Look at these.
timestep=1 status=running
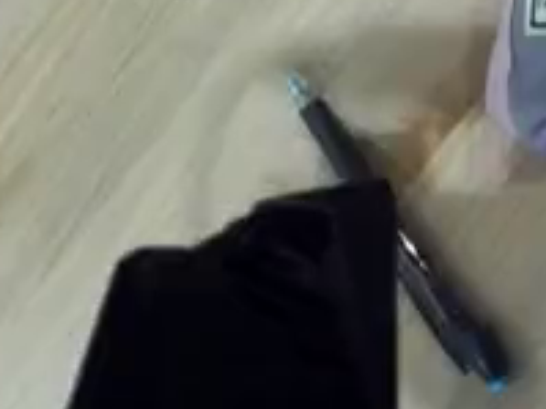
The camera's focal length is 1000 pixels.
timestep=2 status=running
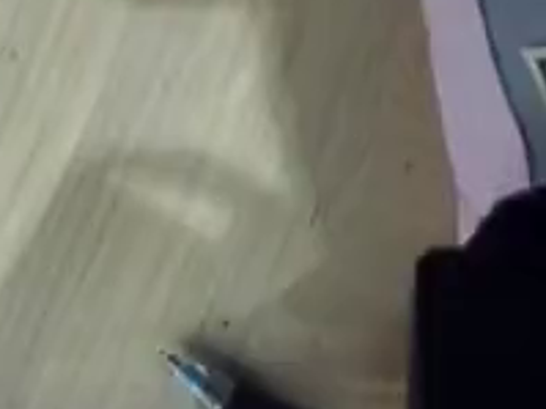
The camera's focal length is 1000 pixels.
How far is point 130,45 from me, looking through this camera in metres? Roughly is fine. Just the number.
0.24

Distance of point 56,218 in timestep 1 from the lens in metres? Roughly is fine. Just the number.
0.42

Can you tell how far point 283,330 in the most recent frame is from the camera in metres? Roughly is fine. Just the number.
0.25

